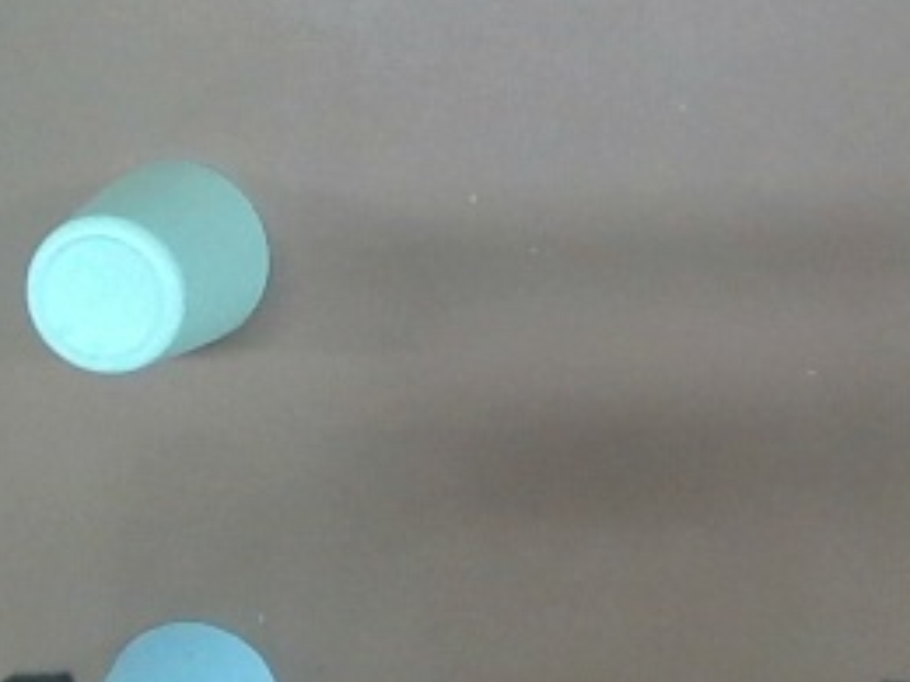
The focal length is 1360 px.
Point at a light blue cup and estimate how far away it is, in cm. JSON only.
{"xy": [159, 267], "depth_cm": 46.8}
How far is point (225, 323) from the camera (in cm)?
52.7
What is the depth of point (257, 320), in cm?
55.7
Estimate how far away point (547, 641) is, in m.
0.576
